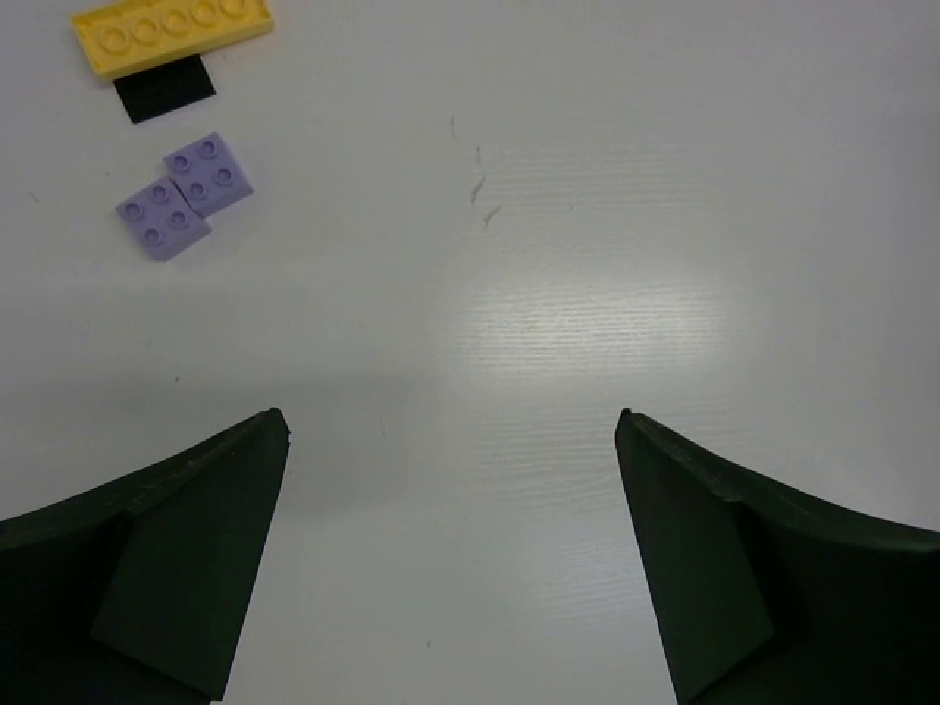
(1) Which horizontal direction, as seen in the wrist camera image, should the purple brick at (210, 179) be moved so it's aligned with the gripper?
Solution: right
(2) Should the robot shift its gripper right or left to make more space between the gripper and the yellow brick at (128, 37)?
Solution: right
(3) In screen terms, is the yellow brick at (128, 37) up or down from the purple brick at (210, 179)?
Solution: up
